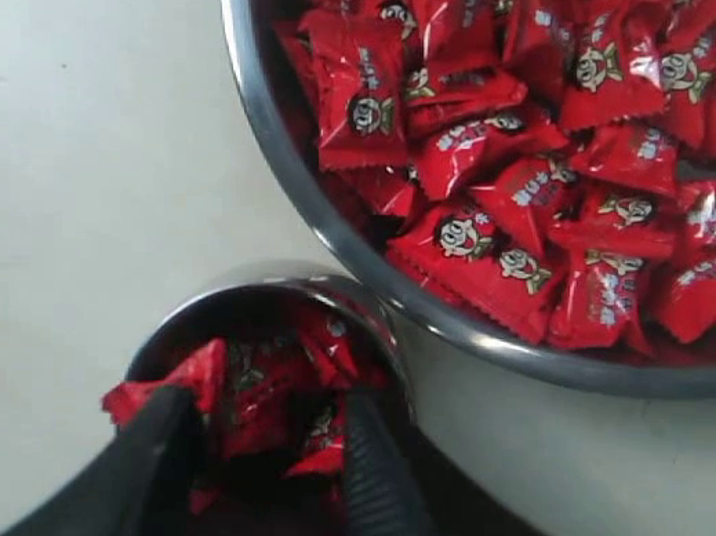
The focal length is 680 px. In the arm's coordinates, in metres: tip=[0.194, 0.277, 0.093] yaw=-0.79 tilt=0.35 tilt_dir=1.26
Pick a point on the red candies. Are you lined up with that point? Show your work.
Red candies: at (495, 116)
Where the gripper would land: (304, 361)
Gap right in the image ≈ 0.051 m
Gap up in the image ≈ 0.069 m
Image right, in the arm's axes = (cos(yaw), sin(yaw)) = (cos(-0.79), sin(-0.79)) = (0.704, -0.710)
Image up, in the arm's axes = (-sin(yaw), cos(yaw)) = (0.710, 0.704)
Move = gap right · image right + gap up · image up = 0.051 · (0.704, -0.710) + 0.069 · (0.710, 0.704) = (0.085, 0.012) m
Goal = tip + move = (0.194, 0.277) + (0.085, 0.012) = (0.279, 0.289) m
Distance to move = √(0.085² + 0.012²) = 0.086 m
Lined up (within 0.02 m)? 0.086 ≥ 0.02, so no
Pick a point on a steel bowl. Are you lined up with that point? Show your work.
Steel bowl: at (289, 185)
Where the gripper would land: (304, 361)
Gap right in the image ≈ -0.006 m
Gap up in the image ≈ 0.047 m
Image right, in the arm's axes = (cos(yaw), sin(yaw)) = (cos(-0.79), sin(-0.79)) = (0.704, -0.710)
Image up, in the arm's axes = (-sin(yaw), cos(yaw)) = (0.710, 0.704)
Move = gap right · image right + gap up · image up = -0.006 · (0.704, -0.710) + 0.047 · (0.710, 0.704) = (0.029, 0.037) m
Goal = tip + move = (0.194, 0.277) + (0.029, 0.037) = (0.223, 0.314) m
Distance to move = √(0.029² + 0.037²) = 0.047 m
Lined up (within 0.02 m)? 0.047 ≥ 0.02, so no
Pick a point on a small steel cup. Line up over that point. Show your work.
Small steel cup: at (240, 285)
Where the gripper would land: (304, 361)
Gap right in the image ≈ -0.011 m
Gap up in the image ≈ 0.023 m
Image right, in the arm's axes = (cos(yaw), sin(yaw)) = (cos(-0.79), sin(-0.79)) = (0.704, -0.710)
Image up, in the arm's axes = (-sin(yaw), cos(yaw)) = (0.710, 0.704)
Move = gap right · image right + gap up · image up = -0.011 · (0.704, -0.710) + 0.023 · (0.710, 0.704) = (0.009, 0.024) m
Goal = tip + move = (0.194, 0.277) + (0.009, 0.024) = (0.203, 0.301) m
Distance to move = √(0.009² + 0.024²) = 0.026 m
Lined up before moving (within 0.02 m)? 0.026 ≥ 0.02, so no
